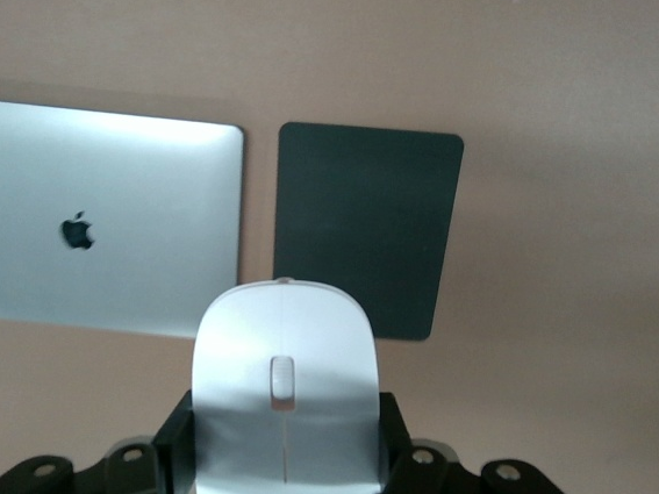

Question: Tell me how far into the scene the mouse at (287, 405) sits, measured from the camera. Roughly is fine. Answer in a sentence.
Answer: In camera coordinates, the mouse at (287, 405) has a depth of 14 cm.

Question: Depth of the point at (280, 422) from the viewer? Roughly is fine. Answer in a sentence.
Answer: The point at (280, 422) appears at a camera distance of 14 cm.

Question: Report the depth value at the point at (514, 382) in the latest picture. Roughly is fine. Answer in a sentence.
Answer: The estimated depth of the point at (514, 382) in the latest picture from the camera is 49 cm.

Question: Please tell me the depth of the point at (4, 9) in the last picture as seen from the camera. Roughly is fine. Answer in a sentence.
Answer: The point at (4, 9) in the last picture appears at a camera distance of 36 cm.

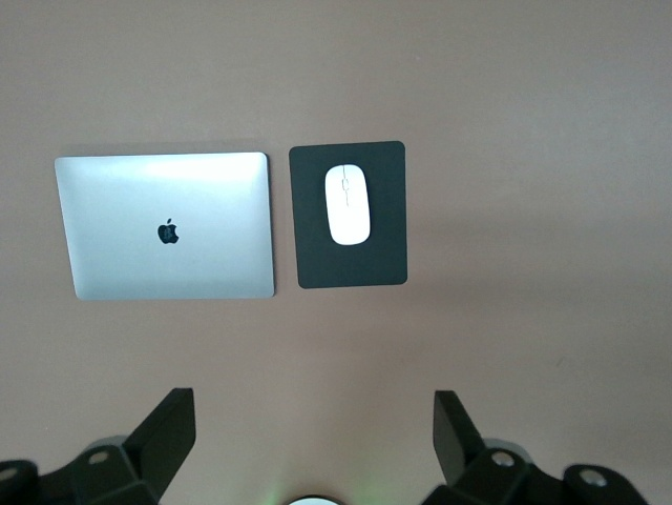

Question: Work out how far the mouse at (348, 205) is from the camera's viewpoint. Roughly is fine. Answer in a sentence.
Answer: Measured from the camera, the mouse at (348, 205) is 56 cm away.

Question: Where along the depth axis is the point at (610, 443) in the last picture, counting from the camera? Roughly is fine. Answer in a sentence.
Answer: The picture puts the point at (610, 443) in the last picture at a depth of 67 cm.

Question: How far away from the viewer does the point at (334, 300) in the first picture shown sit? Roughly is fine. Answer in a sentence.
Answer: The depth at the point at (334, 300) in the first picture shown is 14 cm.

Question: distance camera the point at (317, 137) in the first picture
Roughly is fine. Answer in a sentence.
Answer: The camera sees the point at (317, 137) in the first picture at a depth of 40 cm.

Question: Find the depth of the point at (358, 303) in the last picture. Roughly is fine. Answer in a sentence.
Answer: Judging by eye, the point at (358, 303) in the last picture is 62 cm from the camera.

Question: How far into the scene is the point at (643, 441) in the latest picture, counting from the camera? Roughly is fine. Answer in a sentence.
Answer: Along the camera's viewing axis, the point at (643, 441) in the latest picture is 67 cm out.

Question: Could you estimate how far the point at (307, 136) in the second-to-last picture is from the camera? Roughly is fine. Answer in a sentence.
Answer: Seen from the camera, the point at (307, 136) in the second-to-last picture lies at a depth of 40 cm.

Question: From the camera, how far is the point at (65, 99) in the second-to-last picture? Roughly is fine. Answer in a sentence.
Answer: The z-distance from the camera to the point at (65, 99) in the second-to-last picture is 38 cm.

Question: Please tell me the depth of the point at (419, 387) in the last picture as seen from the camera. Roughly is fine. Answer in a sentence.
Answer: The estimated depth of the point at (419, 387) in the last picture from the camera is 65 cm.

